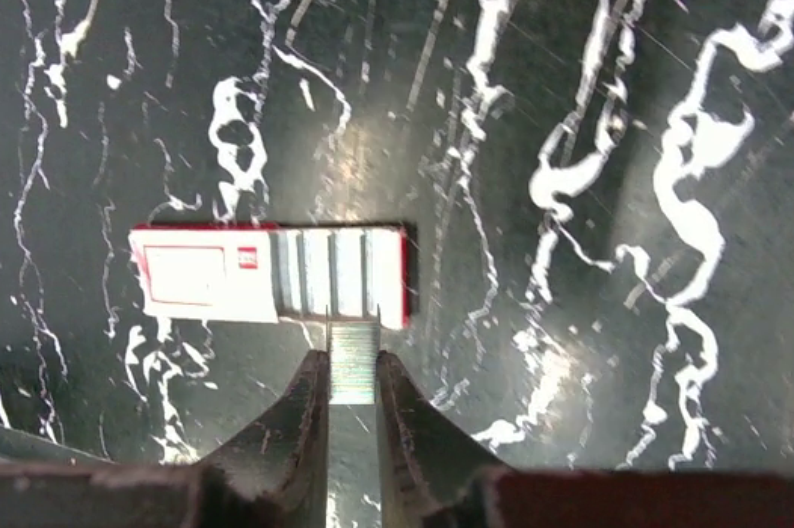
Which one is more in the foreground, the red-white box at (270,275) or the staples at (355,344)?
The staples.
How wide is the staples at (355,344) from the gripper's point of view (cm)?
1.0 cm.
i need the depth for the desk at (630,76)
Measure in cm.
19.1 cm.
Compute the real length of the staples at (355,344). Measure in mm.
19 mm.
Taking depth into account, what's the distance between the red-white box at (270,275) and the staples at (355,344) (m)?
0.107 m.
